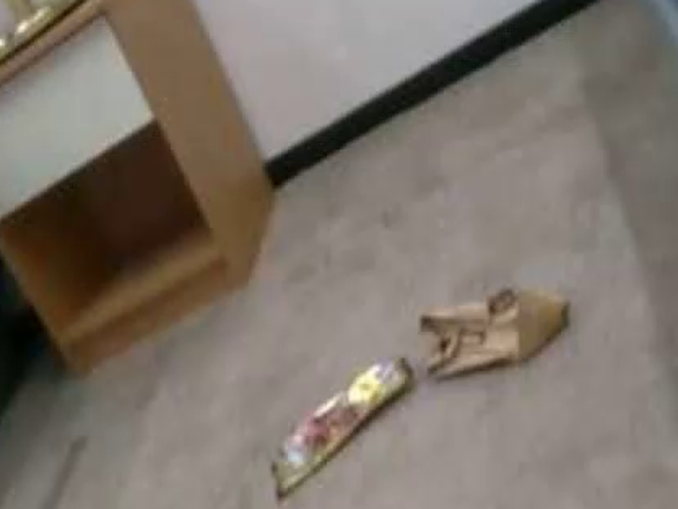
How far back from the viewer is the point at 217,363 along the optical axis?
1344mm

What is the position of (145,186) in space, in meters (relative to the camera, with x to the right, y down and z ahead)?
(-0.403, -0.105, 1.788)

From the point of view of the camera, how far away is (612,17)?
145.5 cm

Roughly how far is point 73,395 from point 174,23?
1.823 ft

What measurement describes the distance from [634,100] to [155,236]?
1.001 metres

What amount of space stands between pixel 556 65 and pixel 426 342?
1.931 ft

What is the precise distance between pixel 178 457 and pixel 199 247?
0.419m

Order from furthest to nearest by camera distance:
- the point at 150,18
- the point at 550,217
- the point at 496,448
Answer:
1. the point at 150,18
2. the point at 550,217
3. the point at 496,448

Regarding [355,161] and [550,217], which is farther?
[355,161]

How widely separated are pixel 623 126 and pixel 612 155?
0.208 feet

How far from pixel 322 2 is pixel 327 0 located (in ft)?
0.035

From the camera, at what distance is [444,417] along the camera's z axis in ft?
3.034

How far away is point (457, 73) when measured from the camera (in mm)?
1634

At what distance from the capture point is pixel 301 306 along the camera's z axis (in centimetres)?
132.2

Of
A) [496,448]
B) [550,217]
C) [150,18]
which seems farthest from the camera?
[150,18]

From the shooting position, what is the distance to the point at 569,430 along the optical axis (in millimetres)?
795

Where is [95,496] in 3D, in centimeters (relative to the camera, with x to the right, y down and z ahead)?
(-36.6, 27.9, 125.0)

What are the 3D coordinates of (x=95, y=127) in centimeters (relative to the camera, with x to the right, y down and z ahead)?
(-40.3, -15.6, 143.0)

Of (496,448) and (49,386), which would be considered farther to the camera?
(49,386)

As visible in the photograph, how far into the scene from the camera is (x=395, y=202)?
140.0 cm

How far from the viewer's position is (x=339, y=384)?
3.592 feet

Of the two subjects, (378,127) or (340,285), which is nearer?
(340,285)

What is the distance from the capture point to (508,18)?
158.6 cm
